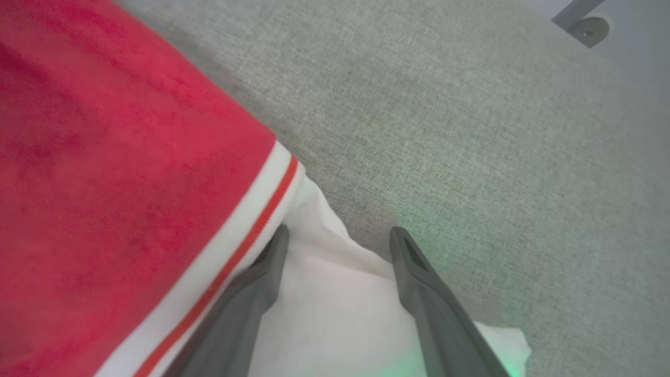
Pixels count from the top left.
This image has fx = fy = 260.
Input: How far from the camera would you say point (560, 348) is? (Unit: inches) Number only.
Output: 4.6
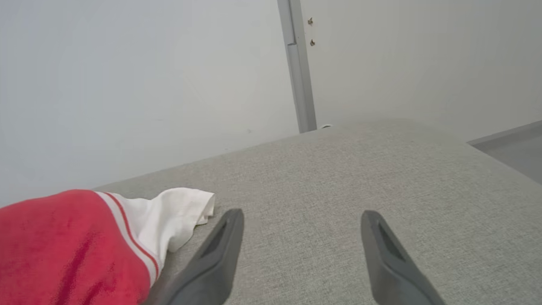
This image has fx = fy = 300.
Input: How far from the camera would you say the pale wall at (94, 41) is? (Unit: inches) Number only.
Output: 18.3
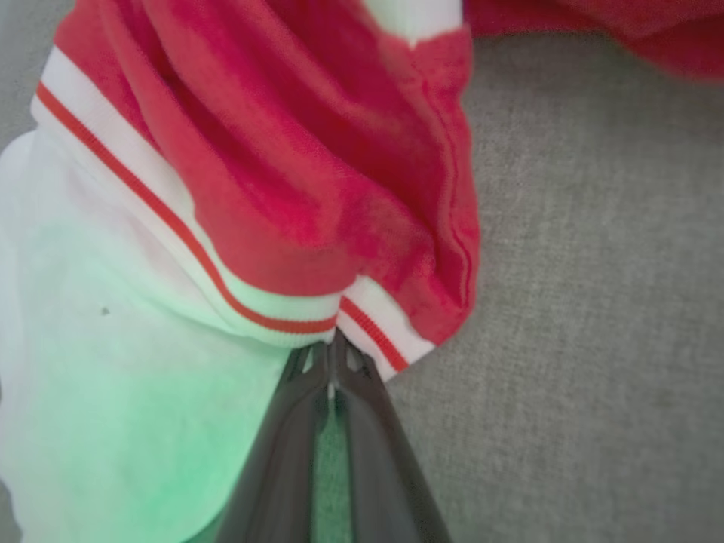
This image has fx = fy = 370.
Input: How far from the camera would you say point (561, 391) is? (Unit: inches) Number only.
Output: 3.6
